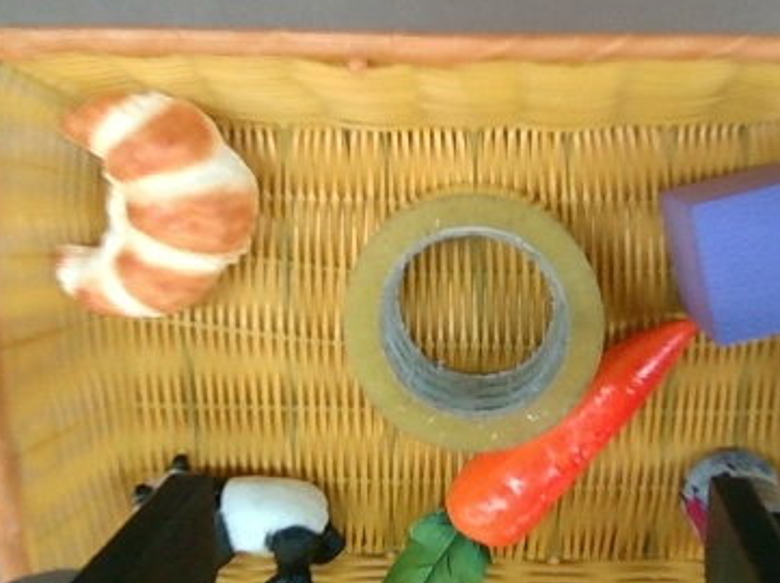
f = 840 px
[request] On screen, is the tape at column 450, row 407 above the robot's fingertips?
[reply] Yes.
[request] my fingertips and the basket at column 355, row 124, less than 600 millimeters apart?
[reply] yes
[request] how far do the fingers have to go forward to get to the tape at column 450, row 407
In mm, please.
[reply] 195 millimeters ahead.
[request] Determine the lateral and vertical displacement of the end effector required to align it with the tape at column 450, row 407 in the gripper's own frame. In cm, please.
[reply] Shift 1.7 centimeters to the left and 4.0 centimeters down.
